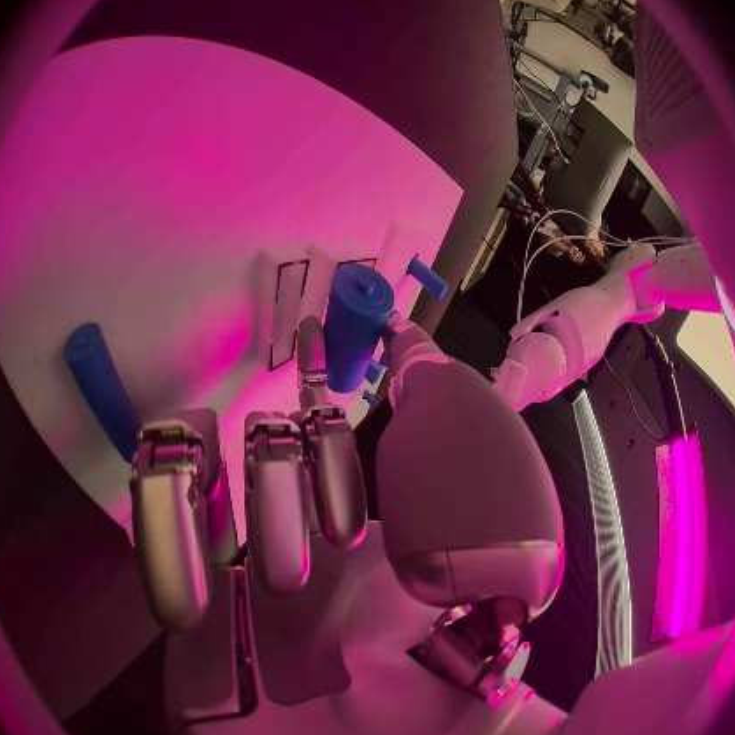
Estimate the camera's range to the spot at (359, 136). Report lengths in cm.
I'd estimate 10 cm.
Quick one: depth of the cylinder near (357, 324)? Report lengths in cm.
About 11 cm from the camera.
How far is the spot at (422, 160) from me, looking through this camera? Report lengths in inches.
About 6 in from the camera.
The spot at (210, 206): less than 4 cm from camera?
no
